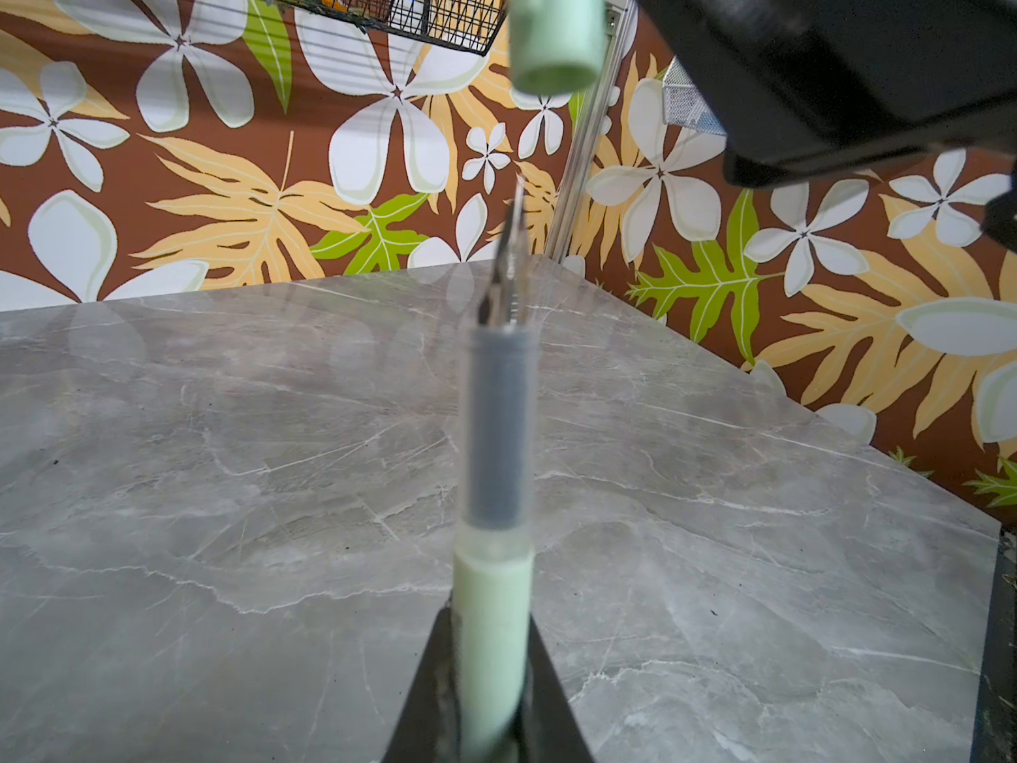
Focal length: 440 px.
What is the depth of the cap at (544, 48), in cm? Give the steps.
True size ≈ 1.3 cm
Opposite edges: (509, 48), (606, 48)
Size in the image = 606 − 509 = 97 px
Depth = focal length × true size ÷ size in the image = 440 × 1.3 ÷ 97 = 5.9 cm
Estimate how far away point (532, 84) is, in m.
0.062
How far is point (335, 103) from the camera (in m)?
0.513
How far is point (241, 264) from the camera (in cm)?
53.7
